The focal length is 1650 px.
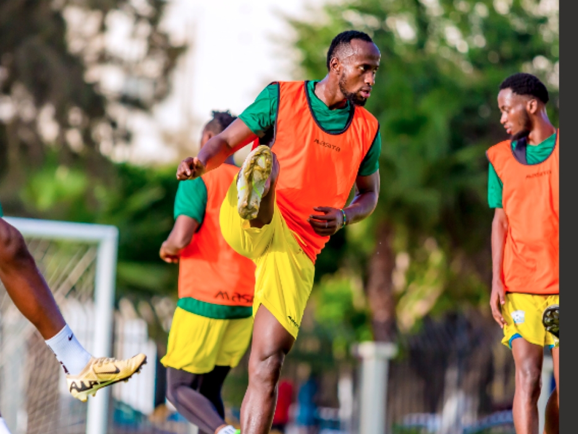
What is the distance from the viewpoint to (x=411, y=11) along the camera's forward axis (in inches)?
1382

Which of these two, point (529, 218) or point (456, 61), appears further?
point (456, 61)

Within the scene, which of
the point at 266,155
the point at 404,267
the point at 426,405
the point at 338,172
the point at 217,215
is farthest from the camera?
the point at 404,267

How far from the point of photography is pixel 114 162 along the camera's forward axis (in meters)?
38.4

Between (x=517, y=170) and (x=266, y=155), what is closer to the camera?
(x=266, y=155)

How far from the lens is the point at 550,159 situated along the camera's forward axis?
10241 mm

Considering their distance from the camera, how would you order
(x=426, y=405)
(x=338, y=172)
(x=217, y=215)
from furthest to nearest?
(x=426, y=405) → (x=217, y=215) → (x=338, y=172)

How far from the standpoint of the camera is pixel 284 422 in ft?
87.8

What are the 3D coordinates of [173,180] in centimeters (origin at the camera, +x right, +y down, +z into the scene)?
(-281, -90, 4006)

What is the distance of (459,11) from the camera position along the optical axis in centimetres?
3375

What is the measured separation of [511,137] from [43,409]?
8239 mm

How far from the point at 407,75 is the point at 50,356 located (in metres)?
18.2

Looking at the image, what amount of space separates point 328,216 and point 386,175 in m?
27.1

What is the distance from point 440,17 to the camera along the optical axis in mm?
35311

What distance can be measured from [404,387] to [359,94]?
24048 mm

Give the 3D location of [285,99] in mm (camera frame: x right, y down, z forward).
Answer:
(-21, -650, 9109)

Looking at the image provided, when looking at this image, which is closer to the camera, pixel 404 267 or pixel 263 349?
pixel 263 349

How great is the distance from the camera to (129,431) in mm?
26314

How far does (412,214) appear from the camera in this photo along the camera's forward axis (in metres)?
36.3

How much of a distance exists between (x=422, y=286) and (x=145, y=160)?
7.90 meters

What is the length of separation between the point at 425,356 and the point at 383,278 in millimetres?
3968

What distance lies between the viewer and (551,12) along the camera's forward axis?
3089cm

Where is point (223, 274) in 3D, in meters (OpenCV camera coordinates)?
(-0.44, 0.39, 11.15)
